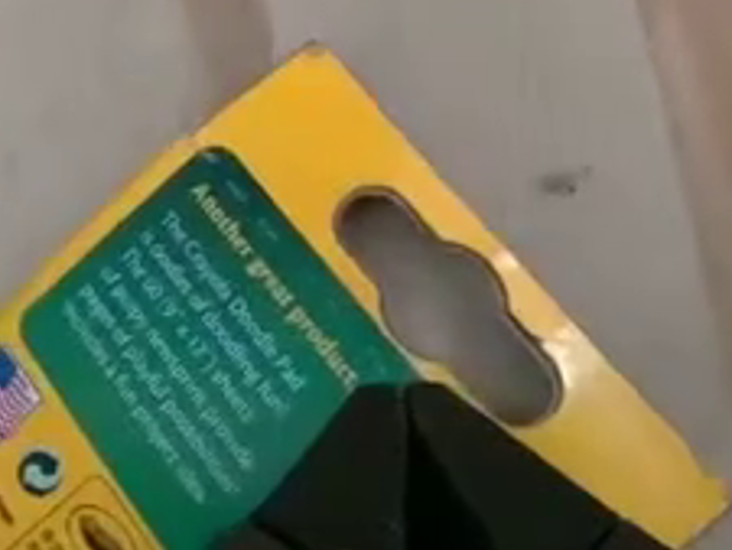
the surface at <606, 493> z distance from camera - 0.11 metres
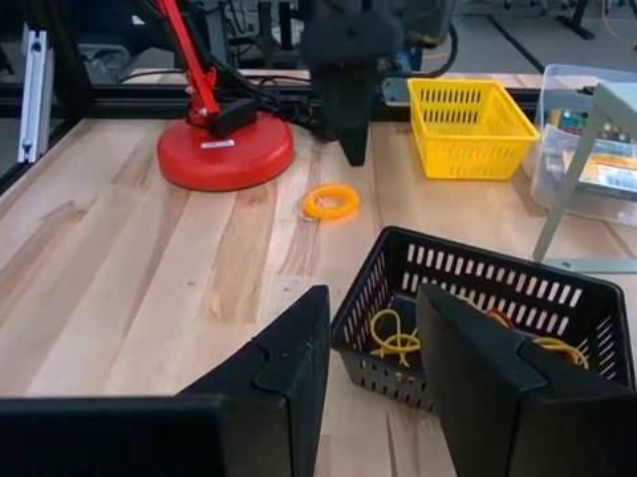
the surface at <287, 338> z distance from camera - 0.08 metres
